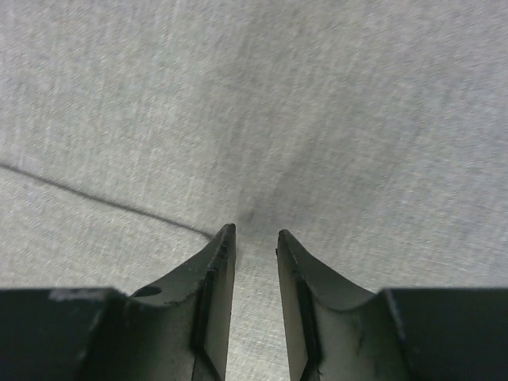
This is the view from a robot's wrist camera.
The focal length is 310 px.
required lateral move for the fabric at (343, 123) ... right
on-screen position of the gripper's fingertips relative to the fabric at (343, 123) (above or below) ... below
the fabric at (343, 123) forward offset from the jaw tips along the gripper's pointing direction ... 1.4 inches
